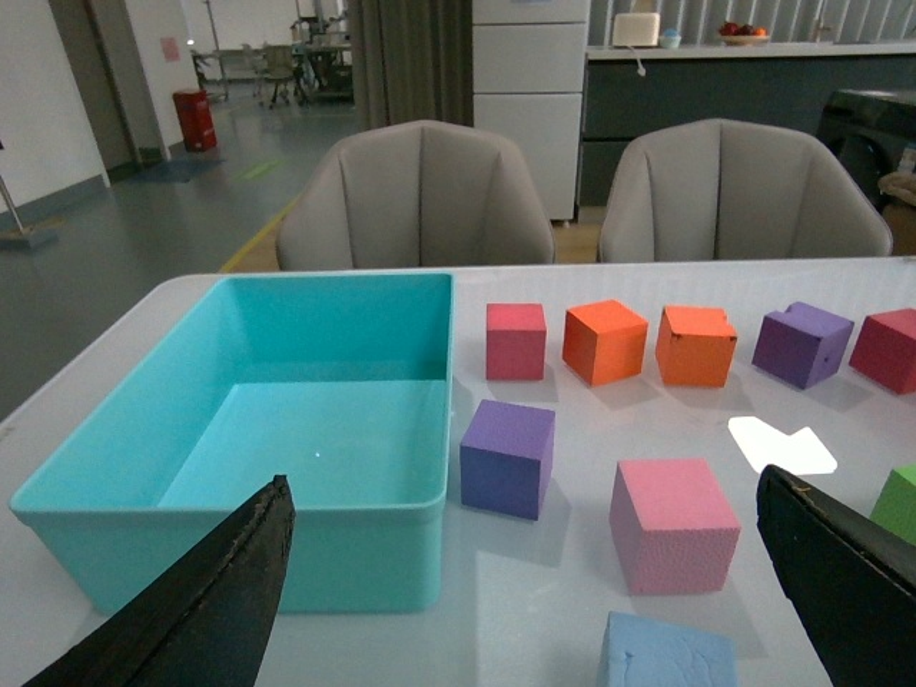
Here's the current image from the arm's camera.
Laterally, the block at x=676, y=528 lies away from the gripper tips by 120 millimeters right.
In the gripper frame, the vertical correction needed to align with the block at x=676, y=528 is 188 millimeters down.
The fingertips would draw even with the block at x=676, y=528 after a forward move of 160 millimeters.
